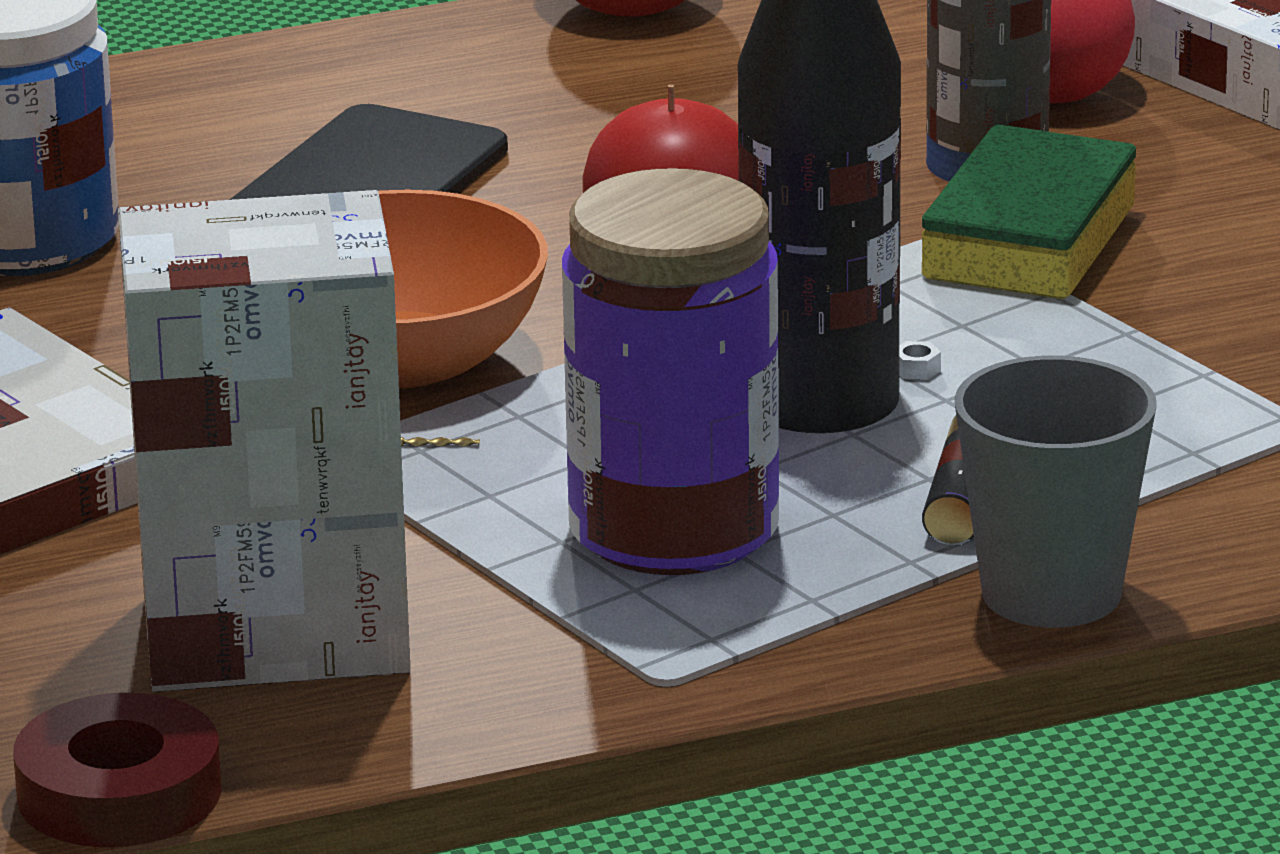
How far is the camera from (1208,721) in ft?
11.917

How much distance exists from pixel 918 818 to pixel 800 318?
1.518m

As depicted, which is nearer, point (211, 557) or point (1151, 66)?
point (211, 557)

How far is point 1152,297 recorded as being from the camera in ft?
7.122

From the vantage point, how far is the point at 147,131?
7.632 ft

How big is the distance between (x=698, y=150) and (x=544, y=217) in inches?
4.19

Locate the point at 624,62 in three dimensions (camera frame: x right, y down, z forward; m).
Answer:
(-0.007, -0.157, 2.381)

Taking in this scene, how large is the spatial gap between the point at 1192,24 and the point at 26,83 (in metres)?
0.502

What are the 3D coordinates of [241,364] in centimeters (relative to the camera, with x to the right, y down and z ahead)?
(-13.4, -2.1, 185.7)

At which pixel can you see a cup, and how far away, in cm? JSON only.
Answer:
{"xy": [1053, 483], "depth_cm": 190.5}

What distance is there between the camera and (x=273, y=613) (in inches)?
74.90

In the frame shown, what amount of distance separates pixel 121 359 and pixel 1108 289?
0.388 metres

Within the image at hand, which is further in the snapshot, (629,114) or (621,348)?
(629,114)

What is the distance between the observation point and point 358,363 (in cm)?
186.2

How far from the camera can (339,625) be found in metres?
1.908

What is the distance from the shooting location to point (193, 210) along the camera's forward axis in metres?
1.894

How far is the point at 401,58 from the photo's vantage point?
238.9 centimetres

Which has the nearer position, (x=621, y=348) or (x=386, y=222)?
(x=621, y=348)
